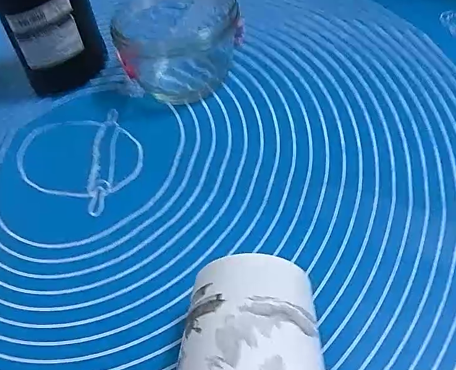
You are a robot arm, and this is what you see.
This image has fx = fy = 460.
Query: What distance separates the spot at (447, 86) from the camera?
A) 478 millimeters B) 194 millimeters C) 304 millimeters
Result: C
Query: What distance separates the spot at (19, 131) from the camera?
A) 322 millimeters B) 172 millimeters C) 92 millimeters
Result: A
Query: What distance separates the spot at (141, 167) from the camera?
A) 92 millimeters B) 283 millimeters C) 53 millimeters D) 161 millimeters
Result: B
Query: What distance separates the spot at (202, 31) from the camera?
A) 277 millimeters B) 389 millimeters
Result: A
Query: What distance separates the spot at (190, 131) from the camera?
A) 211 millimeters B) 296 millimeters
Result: B
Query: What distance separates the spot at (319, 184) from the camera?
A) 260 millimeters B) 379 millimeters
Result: A
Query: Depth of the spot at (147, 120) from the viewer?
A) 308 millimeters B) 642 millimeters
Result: A
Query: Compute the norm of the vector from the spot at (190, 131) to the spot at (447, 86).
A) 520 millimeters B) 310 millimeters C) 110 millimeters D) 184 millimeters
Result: D
